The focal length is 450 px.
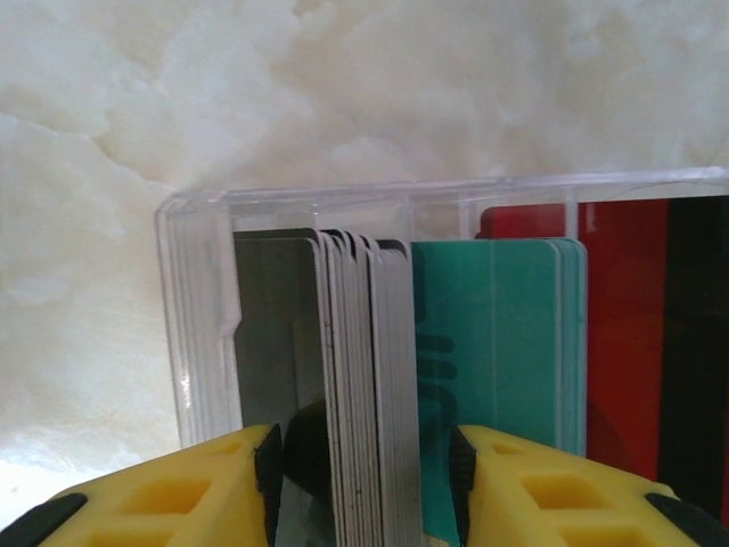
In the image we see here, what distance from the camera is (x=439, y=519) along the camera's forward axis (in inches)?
3.76

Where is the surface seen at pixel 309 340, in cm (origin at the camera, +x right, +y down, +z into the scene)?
(-1.0, 1.1, 8.3)

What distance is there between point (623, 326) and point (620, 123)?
0.318ft

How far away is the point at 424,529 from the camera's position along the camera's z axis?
97 mm

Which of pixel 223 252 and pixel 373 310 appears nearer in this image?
pixel 373 310

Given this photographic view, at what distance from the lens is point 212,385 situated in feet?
0.41

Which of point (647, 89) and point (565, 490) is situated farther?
point (647, 89)

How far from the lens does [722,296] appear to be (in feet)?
0.29

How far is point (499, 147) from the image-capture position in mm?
144

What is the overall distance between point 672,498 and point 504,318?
0.121 feet

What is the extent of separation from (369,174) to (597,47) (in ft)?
0.30

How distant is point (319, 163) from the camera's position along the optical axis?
130 millimetres

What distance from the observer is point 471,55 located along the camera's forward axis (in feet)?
0.46

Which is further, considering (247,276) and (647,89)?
(647,89)

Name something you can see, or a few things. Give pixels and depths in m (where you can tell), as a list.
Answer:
- red card (627, 342): 0.093 m
- teal card (501, 342): 0.086 m
- clear plastic tray (194, 342)

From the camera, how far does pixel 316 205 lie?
133 millimetres

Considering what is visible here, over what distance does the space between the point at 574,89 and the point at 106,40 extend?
141 mm

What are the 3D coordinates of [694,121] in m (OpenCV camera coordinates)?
(0.122, -0.058, 0.164)
